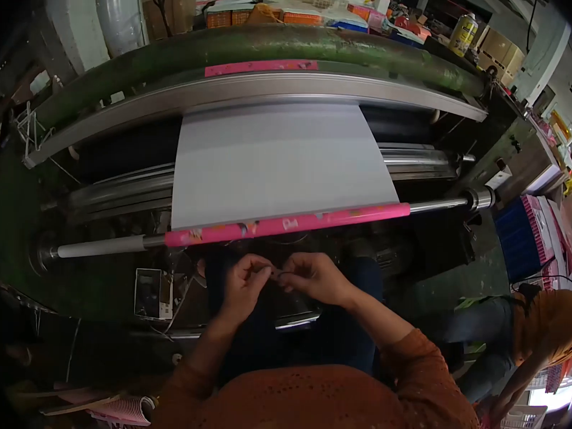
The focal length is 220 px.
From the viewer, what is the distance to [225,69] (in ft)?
2.357

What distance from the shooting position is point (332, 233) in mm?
1019

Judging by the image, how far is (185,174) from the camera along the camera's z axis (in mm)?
406

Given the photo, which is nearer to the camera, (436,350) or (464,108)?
(436,350)

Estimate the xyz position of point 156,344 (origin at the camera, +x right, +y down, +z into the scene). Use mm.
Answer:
(-679, 666, 844)

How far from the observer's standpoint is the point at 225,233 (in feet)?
1.148

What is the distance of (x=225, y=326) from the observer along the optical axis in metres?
0.300

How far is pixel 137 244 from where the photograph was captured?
1.083 ft

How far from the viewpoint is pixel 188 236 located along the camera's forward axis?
1.129ft

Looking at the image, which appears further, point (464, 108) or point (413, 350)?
point (464, 108)

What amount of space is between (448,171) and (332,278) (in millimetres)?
501

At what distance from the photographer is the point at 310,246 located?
1.034 metres

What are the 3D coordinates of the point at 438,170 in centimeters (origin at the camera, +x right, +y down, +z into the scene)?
(42.4, -12.6, 49.7)

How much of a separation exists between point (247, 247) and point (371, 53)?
0.911m

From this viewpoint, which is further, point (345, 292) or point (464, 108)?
point (464, 108)

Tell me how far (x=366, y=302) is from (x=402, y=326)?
0.087 metres

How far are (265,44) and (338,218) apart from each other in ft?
1.068

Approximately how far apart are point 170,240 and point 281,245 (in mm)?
732

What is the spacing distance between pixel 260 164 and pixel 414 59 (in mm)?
400

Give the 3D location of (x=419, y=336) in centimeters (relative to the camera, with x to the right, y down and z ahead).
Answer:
(22.5, 20.7, 27.8)

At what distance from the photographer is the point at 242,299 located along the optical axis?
1.021 ft
